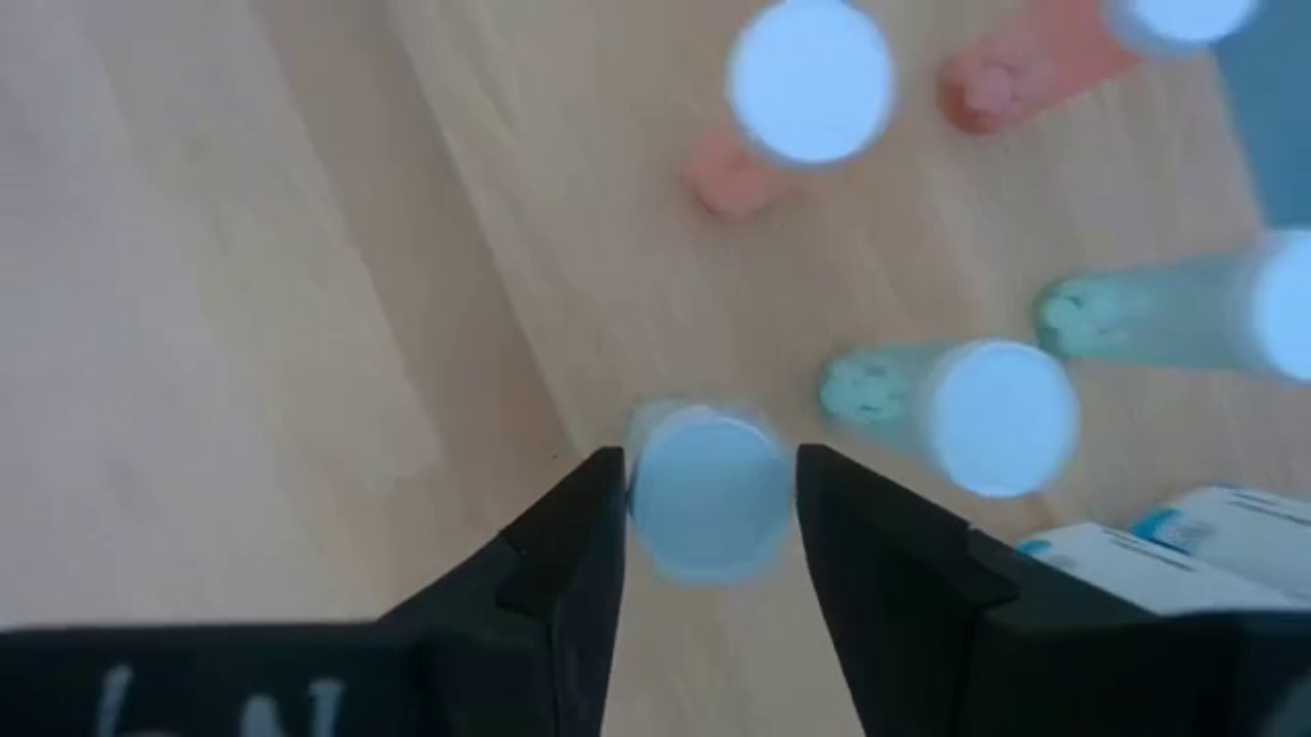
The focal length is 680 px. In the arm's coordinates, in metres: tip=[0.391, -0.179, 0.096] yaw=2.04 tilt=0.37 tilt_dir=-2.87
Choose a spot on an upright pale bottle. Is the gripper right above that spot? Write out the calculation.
Upright pale bottle: at (707, 498)
Where the gripper would land: (717, 481)
Offset right in the picture ≈ -0.002 m
Offset up in the picture ≈ -0.002 m
Picture right, in the arm's axes = (cos(yaw), sin(yaw)) = (cos(2.04), sin(2.04)) = (-0.452, 0.892)
Picture up, in the arm's axes = (-sin(yaw), cos(yaw)) = (-0.892, -0.452)
Move = offset right × picture right + offset up × picture up = -0.002 × (-0.452, 0.892) + (-0.002) × (-0.892, -0.452) = (0.003, -0.001) m
Goal = tip + move = (0.391, -0.179) + (0.003, -0.001) = (0.394, -0.180) m
Distance to move = √(0.003² + (-0.001)²) = 0.003 m
Lined up (within 0.02 m)? 0.003 < 0.02, so yes
